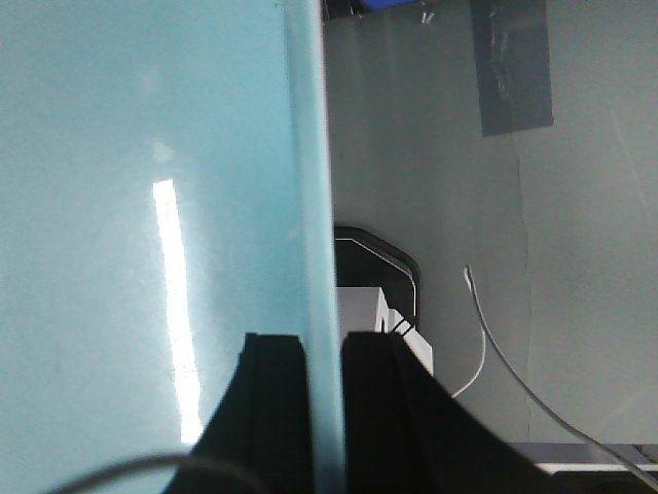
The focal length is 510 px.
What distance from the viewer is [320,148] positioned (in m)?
0.107

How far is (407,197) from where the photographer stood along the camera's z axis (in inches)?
54.10

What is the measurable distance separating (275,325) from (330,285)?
0.265ft

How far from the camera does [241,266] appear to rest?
0.179 m

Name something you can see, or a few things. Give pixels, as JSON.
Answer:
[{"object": "thin white cable", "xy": [483, 351]}]

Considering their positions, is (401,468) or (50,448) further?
(50,448)

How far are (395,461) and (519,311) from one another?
3.287 ft

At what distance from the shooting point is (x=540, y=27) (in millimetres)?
1068

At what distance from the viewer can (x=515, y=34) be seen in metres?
1.085

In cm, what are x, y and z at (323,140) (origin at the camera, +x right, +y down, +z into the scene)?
(-0.1, -1.9, 10.8)

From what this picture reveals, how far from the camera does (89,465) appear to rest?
199mm

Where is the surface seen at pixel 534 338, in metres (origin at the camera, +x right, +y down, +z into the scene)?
(0.402, 0.211, 1.000)

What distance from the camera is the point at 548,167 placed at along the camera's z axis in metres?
0.962

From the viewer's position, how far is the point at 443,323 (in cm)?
145.6

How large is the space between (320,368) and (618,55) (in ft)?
3.441

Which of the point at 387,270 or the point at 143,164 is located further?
the point at 387,270

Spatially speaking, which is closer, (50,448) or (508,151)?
(50,448)

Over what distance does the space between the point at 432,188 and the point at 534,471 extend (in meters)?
1.312
